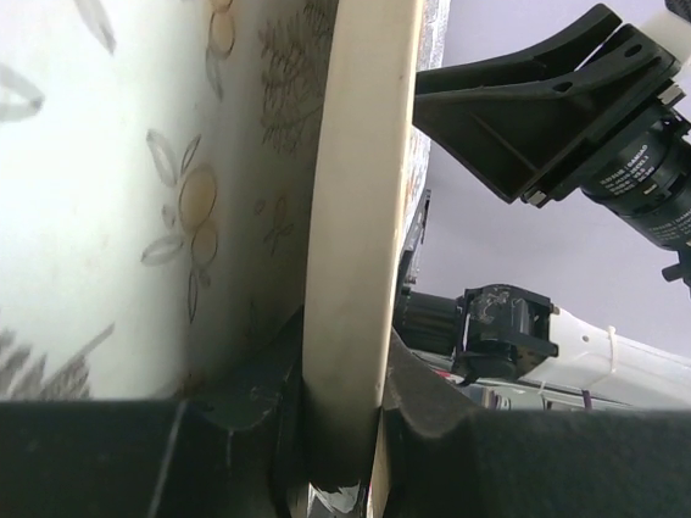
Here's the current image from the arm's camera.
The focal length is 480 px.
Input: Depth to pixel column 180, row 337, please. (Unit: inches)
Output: 3.1 inches
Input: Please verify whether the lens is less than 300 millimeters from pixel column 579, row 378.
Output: no
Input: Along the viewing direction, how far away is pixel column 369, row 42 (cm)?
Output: 7.5 centimeters
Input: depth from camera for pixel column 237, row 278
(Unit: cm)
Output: 9.5 centimeters
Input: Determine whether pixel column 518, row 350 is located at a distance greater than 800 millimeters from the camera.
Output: no
